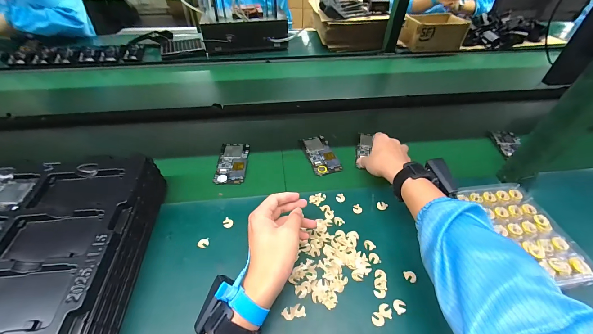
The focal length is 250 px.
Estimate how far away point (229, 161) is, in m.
0.571
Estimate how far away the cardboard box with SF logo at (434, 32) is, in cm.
100.0
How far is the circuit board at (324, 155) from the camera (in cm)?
59.8
